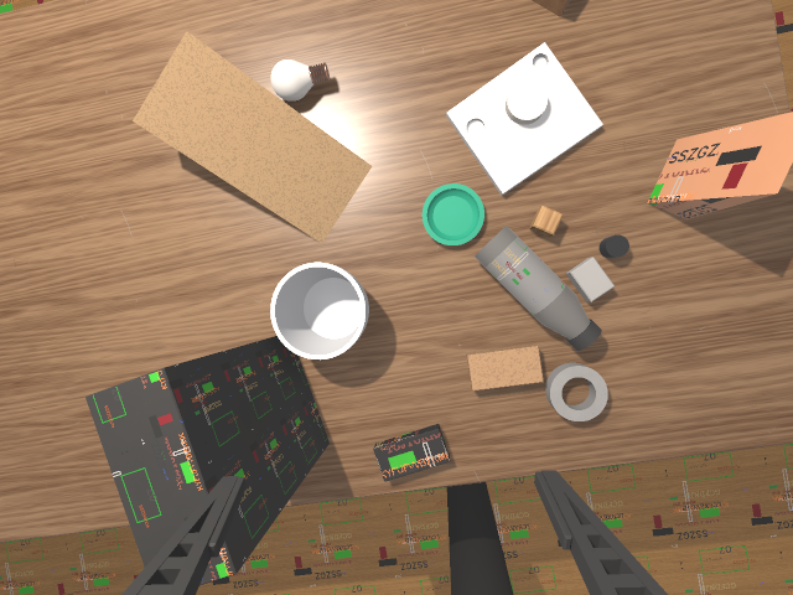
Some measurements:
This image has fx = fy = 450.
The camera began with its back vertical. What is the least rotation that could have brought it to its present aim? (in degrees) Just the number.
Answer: 85
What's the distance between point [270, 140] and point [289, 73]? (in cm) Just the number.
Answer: 6.6
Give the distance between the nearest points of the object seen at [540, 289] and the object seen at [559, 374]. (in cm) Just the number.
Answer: 1.5
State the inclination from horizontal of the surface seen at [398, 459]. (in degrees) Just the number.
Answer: 0
